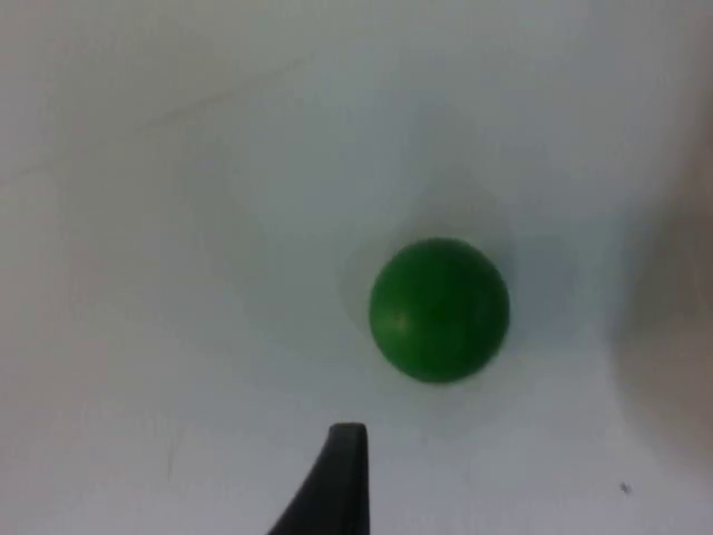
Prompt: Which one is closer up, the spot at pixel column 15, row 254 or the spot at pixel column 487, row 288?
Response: the spot at pixel column 487, row 288

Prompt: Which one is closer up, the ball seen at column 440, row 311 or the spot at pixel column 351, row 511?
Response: the spot at pixel column 351, row 511

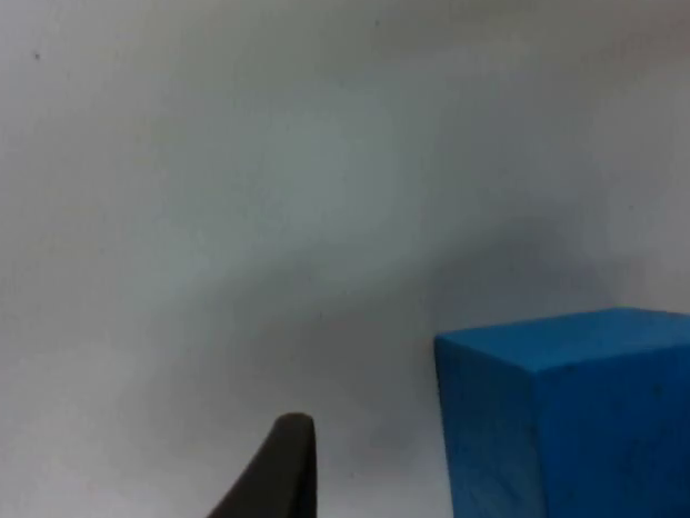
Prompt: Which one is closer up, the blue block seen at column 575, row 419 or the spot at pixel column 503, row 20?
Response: the blue block seen at column 575, row 419

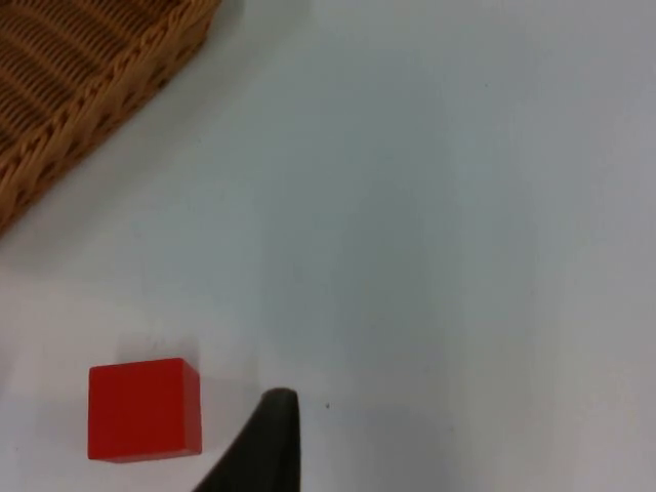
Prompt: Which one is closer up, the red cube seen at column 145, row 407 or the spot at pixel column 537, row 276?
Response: the red cube seen at column 145, row 407

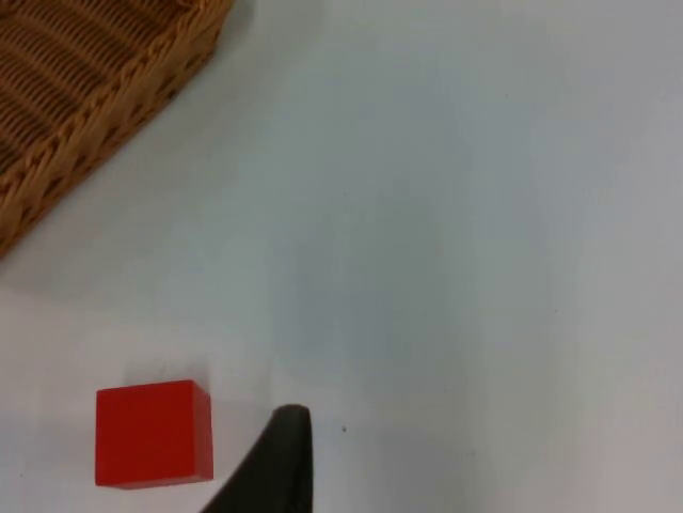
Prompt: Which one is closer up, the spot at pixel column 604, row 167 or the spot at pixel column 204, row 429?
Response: the spot at pixel column 204, row 429

